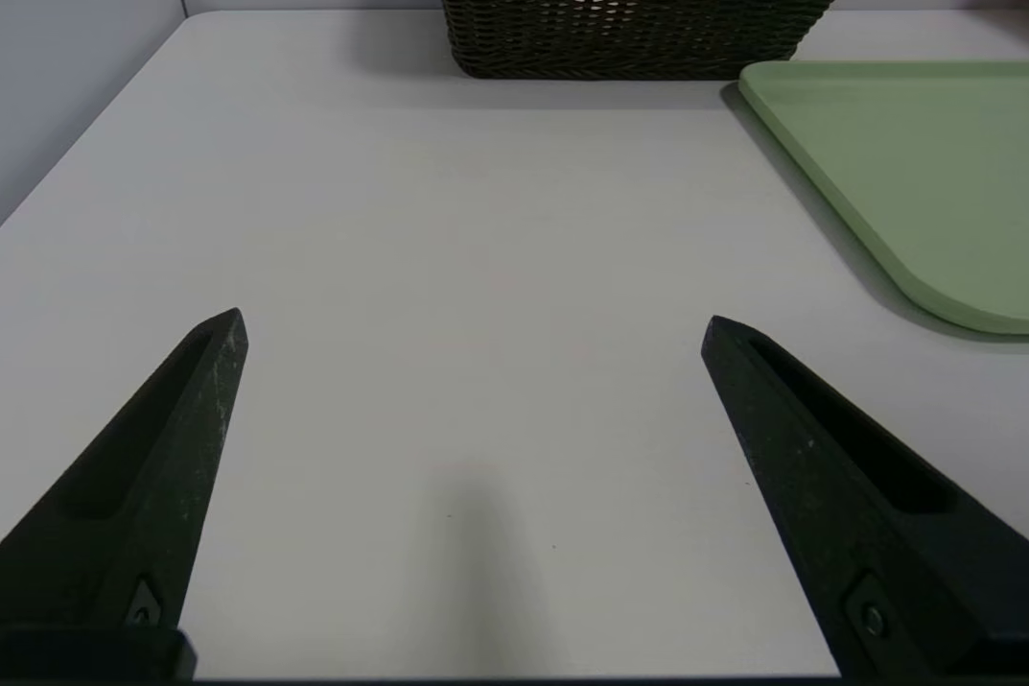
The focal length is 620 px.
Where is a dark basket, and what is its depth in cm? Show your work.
Pixel: (519, 38)
Opposite edges: (450, 39), (800, 39)
Apparent size = 800 - 450 = 350 px
Physical size ≈ 23.7 cm
Distance = focal length * physical size / apparent size = 620 * 23.7 / 350 = 42.0 cm
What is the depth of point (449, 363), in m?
0.243
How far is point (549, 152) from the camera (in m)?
0.363
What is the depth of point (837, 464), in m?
0.083
